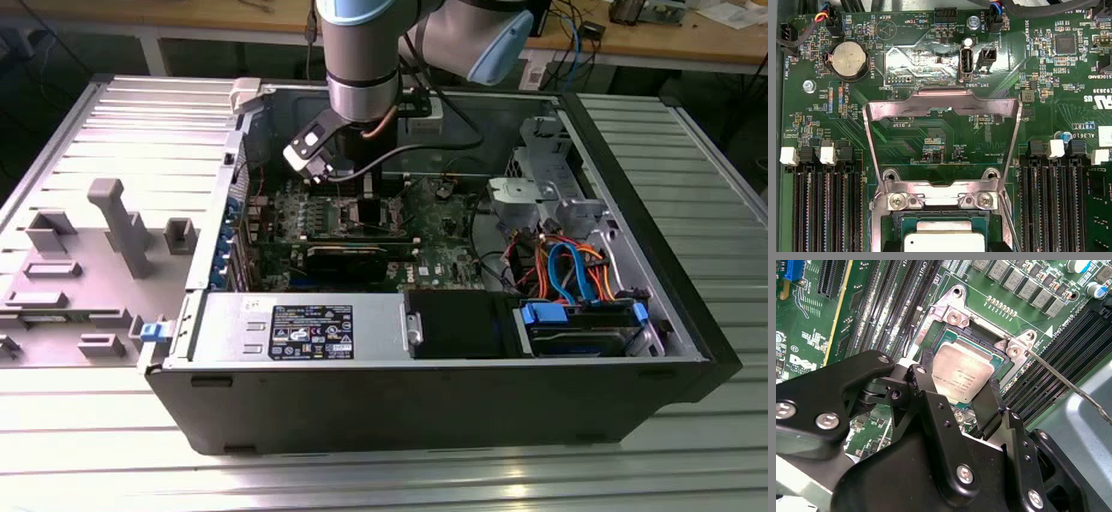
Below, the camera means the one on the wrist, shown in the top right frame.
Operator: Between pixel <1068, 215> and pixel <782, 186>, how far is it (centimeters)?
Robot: My estimate is 15.6 centimeters.
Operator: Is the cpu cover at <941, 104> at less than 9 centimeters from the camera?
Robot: No
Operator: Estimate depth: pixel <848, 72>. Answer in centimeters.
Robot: Looks like 16.2 centimeters.
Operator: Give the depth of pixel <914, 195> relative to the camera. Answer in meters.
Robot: 0.154 meters.
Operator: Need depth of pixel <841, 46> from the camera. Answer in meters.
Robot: The depth is 0.164 meters.
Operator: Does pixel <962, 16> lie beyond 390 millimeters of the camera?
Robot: No
